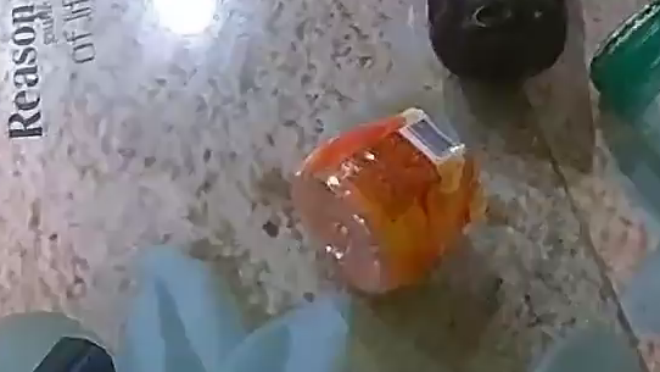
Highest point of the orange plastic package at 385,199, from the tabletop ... 7 cm
